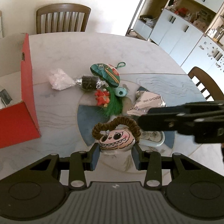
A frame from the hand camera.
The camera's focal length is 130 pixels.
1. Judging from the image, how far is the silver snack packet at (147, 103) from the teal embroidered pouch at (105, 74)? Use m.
0.117 meters.
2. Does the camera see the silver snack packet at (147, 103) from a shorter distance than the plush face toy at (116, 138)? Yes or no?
No.
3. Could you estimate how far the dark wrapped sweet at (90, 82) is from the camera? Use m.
0.279 meters.
